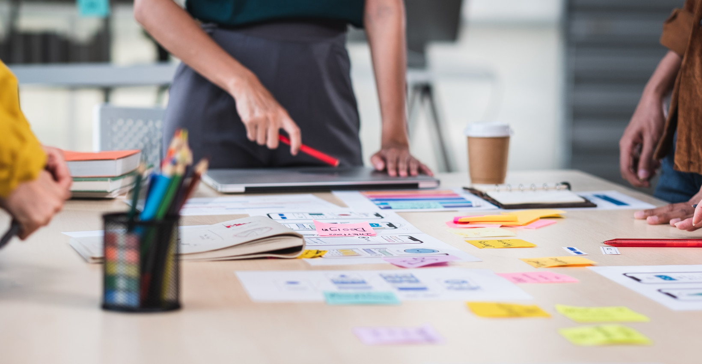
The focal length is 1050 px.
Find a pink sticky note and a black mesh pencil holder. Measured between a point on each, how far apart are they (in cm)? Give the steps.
Pink sticky note: pixel (398, 335), depth: about 86.8 cm
Black mesh pencil holder: pixel (140, 264), depth: about 88.0 cm
Difference in the image plane: about 22.4 cm
Depth difference = 88.0 - 86.8 = 1.2 cm
Distance = sqrt(difference in the image plane^2 + depth difference^2) = sqrt(22.4^2 + 1.2^2) = 22.4 cm
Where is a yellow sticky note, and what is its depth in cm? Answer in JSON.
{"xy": [601, 314], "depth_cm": 92.7}
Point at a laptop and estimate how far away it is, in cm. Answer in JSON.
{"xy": [310, 179], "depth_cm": 164.3}
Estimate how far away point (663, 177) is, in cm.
177.0
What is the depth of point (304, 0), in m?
1.844
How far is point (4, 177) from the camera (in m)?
0.917
